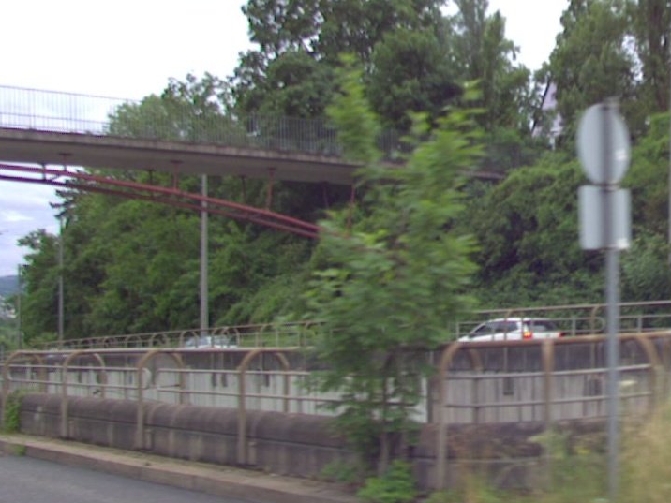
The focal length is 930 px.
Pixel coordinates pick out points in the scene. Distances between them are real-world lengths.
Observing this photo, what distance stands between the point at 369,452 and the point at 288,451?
1405 millimetres

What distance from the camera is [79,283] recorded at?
79.9 m

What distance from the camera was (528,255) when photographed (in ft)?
110

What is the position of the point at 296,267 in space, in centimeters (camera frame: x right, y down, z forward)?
(-196, 88, 5361)

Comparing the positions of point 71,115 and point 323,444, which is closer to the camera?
point 323,444

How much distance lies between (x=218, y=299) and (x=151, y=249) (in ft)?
37.2

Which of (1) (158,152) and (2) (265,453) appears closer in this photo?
(2) (265,453)

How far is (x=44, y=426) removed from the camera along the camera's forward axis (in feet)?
48.6

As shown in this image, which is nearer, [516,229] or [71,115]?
[71,115]

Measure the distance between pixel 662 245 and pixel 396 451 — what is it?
1922 cm

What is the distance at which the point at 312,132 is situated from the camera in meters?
53.6

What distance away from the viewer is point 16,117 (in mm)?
30432

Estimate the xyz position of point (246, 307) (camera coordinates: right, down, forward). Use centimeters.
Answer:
(-451, 301, 5233)

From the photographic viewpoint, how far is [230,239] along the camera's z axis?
55.5 m

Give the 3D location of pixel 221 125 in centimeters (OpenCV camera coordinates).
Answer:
(-827, -936, 7640)

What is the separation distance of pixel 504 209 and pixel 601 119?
2663 cm

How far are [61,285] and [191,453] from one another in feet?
237

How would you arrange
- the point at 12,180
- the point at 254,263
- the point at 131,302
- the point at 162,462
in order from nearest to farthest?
the point at 162,462, the point at 12,180, the point at 254,263, the point at 131,302

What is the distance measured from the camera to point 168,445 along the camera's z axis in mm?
11568

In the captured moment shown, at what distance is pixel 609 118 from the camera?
264 inches

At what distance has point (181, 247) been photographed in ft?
202

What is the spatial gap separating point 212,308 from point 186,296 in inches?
60.9

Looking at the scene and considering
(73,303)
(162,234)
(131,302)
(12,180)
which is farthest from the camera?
(73,303)
